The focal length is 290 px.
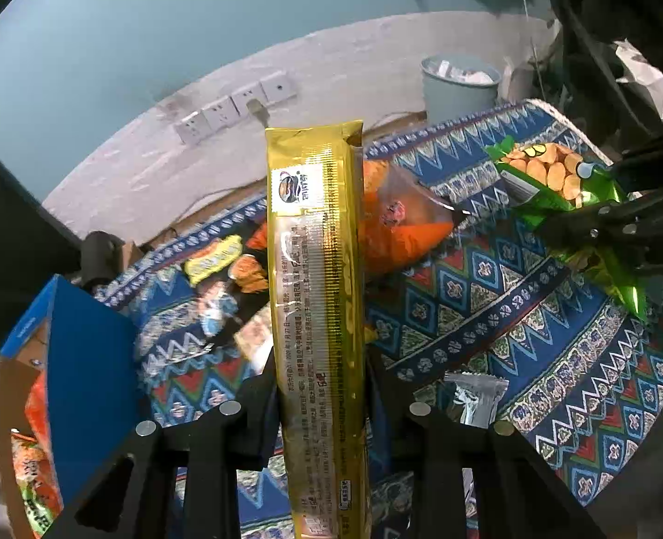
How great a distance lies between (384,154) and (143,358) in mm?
324

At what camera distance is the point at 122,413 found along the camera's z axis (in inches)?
6.97

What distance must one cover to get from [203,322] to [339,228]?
16.2 centimetres

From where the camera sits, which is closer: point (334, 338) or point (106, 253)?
point (334, 338)

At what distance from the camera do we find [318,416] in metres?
0.09

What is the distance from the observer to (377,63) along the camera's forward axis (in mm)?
685

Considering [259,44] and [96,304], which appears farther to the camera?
[259,44]

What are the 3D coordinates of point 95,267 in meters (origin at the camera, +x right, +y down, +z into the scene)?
(-0.669, -0.014, 0.606)

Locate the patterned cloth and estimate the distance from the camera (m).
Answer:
[534, 339], 0.186 m

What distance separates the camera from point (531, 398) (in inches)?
6.29

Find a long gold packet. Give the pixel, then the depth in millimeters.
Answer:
(315,293), 90 millimeters

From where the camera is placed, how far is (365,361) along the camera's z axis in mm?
101

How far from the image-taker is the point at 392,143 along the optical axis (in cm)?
29.1

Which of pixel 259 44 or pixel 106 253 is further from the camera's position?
pixel 106 253

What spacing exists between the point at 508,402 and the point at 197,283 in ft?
0.86

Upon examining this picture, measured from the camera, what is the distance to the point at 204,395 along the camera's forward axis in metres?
0.20

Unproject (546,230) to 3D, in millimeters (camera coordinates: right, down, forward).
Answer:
(120, -23, 125)

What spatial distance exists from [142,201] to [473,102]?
0.99m

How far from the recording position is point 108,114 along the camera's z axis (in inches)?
18.82
